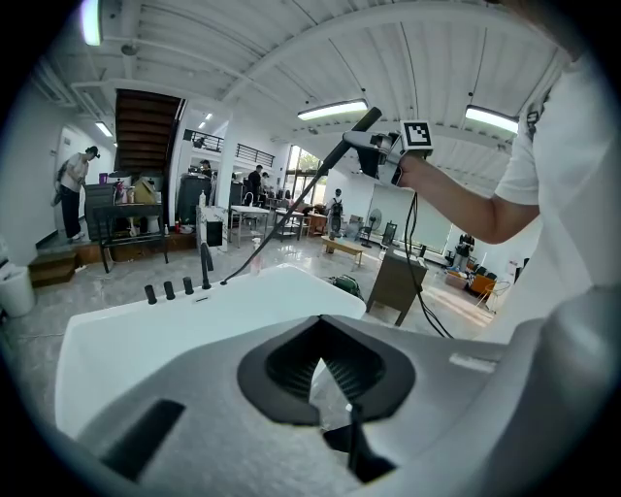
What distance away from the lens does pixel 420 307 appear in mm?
1896

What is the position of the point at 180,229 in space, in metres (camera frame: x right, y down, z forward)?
(-2.403, -0.311, 2.110)

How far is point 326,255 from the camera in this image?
352.8 cm

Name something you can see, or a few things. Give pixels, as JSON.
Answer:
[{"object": "hose", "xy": [292, 209]}]

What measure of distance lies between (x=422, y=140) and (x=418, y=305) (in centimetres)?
252.8

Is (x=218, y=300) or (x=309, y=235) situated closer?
(x=218, y=300)

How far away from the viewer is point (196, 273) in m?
1.69

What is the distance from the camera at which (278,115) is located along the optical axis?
247.5 centimetres

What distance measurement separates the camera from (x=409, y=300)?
139.7cm

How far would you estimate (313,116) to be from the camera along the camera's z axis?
198.3 cm

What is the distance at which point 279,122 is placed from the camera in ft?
9.27

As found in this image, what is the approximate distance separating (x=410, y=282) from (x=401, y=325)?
578 mm

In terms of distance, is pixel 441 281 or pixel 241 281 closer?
pixel 241 281

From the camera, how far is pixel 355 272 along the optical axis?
2901 millimetres

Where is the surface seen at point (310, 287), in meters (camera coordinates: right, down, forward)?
(-0.029, 0.303, 1.054)

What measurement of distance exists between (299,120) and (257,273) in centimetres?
344.4

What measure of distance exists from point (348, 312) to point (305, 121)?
373.1cm

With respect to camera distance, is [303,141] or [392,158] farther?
[303,141]
